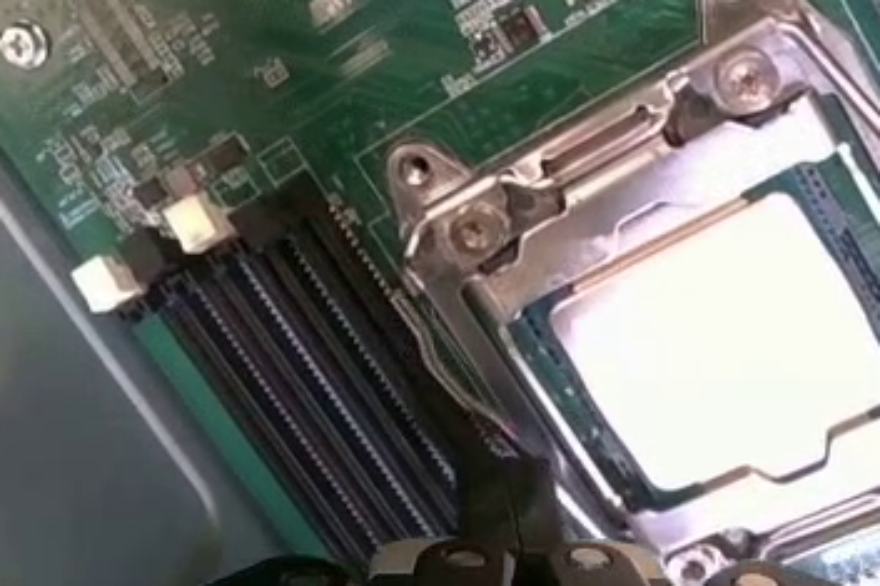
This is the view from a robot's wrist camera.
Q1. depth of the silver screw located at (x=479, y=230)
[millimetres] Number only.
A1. 155

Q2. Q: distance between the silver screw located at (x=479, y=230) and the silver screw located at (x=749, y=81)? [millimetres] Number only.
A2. 46

